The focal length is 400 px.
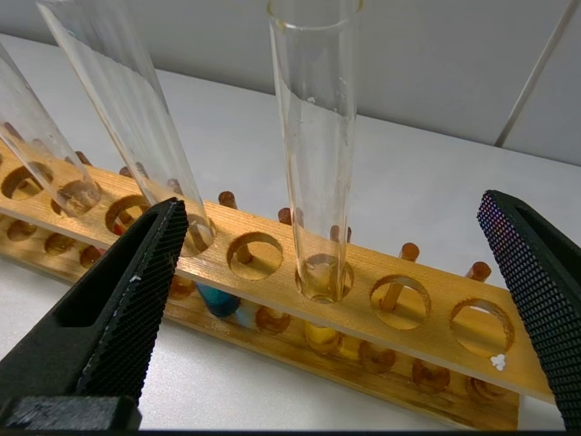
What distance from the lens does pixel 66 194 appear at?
16.6cm

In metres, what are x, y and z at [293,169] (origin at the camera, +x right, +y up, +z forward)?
(0.001, 0.012, 0.102)

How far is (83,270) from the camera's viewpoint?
0.797ft

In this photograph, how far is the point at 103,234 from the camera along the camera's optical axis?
169mm

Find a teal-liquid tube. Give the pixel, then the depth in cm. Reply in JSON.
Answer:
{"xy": [218, 300], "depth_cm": 20.8}

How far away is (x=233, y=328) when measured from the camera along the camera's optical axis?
0.716ft

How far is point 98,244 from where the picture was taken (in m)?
0.17

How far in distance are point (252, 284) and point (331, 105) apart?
88mm

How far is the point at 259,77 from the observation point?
357 millimetres

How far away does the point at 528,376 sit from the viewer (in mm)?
128

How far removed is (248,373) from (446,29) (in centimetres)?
25.1

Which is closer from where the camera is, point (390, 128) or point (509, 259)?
point (509, 259)

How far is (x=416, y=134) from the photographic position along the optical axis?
12.76 inches

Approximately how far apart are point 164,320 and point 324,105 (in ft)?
0.63

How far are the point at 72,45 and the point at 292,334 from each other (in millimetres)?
169

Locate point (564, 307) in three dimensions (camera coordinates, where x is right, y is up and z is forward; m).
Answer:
(0.058, -0.019, 0.081)

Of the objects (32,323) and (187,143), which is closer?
(32,323)
